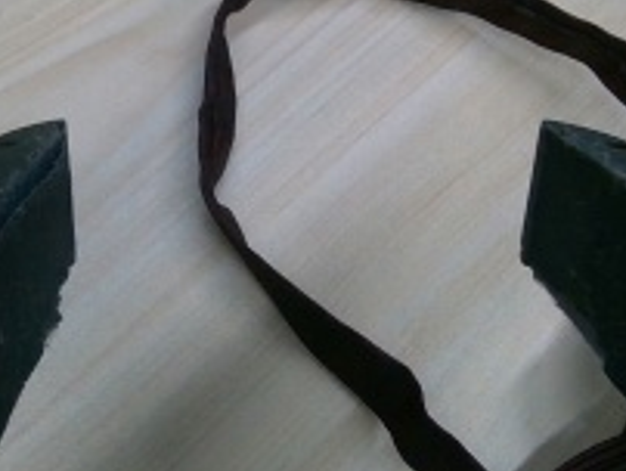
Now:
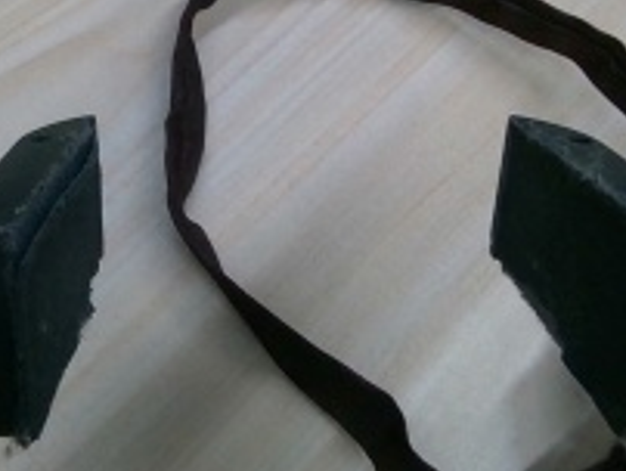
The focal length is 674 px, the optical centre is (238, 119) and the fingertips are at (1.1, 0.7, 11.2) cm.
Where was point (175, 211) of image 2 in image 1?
[207, 195]
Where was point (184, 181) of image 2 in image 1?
[215, 167]
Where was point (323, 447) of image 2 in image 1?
[343, 419]
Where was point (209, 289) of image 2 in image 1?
[237, 267]
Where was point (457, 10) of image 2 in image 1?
[474, 17]
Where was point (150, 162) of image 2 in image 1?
[184, 149]
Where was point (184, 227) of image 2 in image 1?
[216, 210]
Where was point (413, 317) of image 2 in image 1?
[431, 300]
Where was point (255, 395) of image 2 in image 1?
[280, 367]
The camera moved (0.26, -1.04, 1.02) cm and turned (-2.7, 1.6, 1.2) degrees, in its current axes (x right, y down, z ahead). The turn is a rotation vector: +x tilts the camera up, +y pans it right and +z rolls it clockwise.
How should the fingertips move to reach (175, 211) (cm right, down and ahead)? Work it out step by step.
Match in image 1: (207, 195)
Lens distortion: small
Without the rotation = (207, 195) rotated by (2.7, -1.6, -1.2) degrees = (190, 164)
Disparity in y = 164 - 211 = -47 px
Pixels from centre = 164 - 119 = 45 px
Depth = (focal length · move down - pixels from centre · move ahead) / disparity = (674 · (-1.04) - 45 · 1.02) / (-47) = (-700.96 - 45.9) / (-47) = -746.86 / (-47) = 15.9 cm
Right of the camera = (x - centre x) · depth / focal length = (175 - 238) · 15.9 / 674 = -1.5 cm
Down from the camera = (y - centre y) · depth / focal length = (211 - 119) · 15.9 / 674 = 2.2 cm
From the fingertips = (right, down, depth) - fingertips = (-1.5, 2.2, 15.9) - (1.1, 0.7, 11.2) = (-2.6, 1.5, 4.7) cm
Between the fingers? no
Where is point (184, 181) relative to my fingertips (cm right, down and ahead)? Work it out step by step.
Match in image 1: (215, 167)
Lens distortion: small
Without the rotation = (215, 167) rotated by (2.7, -1.6, -1.2) degrees = (197, 136)
Disparity in y = 136 - 181 = -45 px
Pixels from centre = 136 - 119 = 17 px
Depth = (focal length · move down - pixels from centre · move ahead) / disparity = (674 · (-1.04) - 17 · 1.02) / (-45) = (-700.96 - 17.34) / (-45) = -718.3 / (-45) = 16.0 cm
Right of the camera = (x - centre x) · depth / focal length = (184 - 238) · 16.0 / 674 = -1.3 cm
Down from the camera = (y - centre y) · depth / focal length = (181 - 119) · 16.0 / 674 = 1.5 cm
From the fingertips = (right, down, depth) - fingertips = (-1.3, 1.5, 16.0) - (1.1, 0.7, 11.2) = (-2.4, 0.8, 4.8) cm
Between the fingers? no
